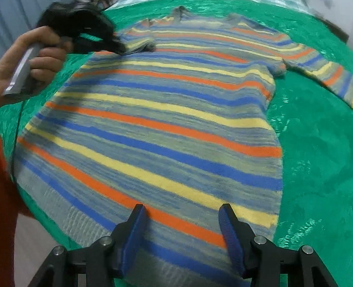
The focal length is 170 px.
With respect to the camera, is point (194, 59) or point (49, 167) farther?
point (194, 59)

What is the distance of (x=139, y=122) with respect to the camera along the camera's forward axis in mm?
177

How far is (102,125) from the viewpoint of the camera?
18.5 centimetres

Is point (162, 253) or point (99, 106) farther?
point (99, 106)

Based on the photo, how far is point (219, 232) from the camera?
0.106 m

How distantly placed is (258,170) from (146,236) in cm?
10.2

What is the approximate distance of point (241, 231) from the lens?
0.264ft

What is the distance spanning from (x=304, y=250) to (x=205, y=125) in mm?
133

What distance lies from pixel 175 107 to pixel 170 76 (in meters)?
0.062

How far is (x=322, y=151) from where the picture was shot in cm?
12.3

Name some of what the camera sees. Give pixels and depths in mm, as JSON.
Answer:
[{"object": "hem", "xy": [173, 277], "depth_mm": 92}]

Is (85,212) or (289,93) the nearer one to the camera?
(85,212)

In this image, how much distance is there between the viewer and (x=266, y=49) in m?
0.240

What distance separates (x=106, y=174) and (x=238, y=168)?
119mm

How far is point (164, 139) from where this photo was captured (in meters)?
0.159

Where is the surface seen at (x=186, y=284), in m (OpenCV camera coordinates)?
(0.006, 0.098, 0.088)

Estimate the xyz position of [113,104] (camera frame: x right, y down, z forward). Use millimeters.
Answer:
(-80, -52, 203)

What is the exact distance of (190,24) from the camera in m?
0.344
